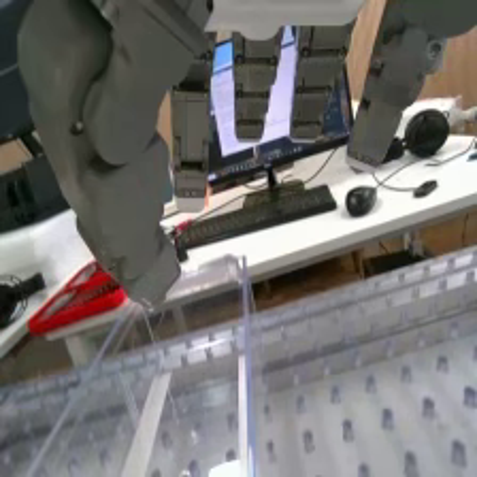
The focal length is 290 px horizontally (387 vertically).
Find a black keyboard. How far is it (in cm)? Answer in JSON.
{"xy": [288, 207], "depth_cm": 76.7}
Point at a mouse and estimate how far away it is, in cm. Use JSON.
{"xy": [360, 201], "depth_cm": 63.2}
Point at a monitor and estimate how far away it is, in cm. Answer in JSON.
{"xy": [231, 160], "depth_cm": 92.9}
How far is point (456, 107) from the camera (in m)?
0.972
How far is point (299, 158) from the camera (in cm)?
89.8
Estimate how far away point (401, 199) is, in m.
0.645
